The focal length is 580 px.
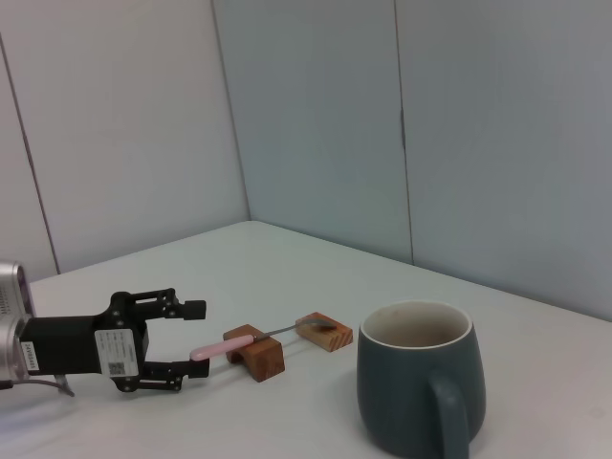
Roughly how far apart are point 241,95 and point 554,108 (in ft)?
1.884

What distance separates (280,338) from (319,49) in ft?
1.349

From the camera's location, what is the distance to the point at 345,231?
2.847ft

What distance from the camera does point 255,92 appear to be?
95.4 cm

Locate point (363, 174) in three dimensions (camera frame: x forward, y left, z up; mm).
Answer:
(799, -71, 78)

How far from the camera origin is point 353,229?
854 mm

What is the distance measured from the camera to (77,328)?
0.478 m

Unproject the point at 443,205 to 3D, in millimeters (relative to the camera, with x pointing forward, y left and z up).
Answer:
(698, -157, 31)

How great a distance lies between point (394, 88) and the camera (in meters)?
0.709

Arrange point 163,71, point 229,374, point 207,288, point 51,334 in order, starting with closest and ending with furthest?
point 51,334, point 229,374, point 207,288, point 163,71

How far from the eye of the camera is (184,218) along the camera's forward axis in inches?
40.44

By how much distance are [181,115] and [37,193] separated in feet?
0.855

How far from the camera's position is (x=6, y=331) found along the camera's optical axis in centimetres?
46.7

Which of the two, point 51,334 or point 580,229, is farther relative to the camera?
point 580,229

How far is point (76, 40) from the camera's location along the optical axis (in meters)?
0.881

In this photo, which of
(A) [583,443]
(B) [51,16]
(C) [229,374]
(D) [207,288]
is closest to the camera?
(A) [583,443]

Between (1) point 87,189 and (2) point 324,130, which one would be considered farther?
(1) point 87,189

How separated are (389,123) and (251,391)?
1.260 ft

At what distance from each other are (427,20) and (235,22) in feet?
1.339

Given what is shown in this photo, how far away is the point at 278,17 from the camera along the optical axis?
850 mm

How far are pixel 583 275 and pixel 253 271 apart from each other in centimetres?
42.6

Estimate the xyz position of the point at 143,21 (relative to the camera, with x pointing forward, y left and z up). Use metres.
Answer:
(0.931, 0.269, 0.334)

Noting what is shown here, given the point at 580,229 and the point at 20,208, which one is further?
the point at 20,208
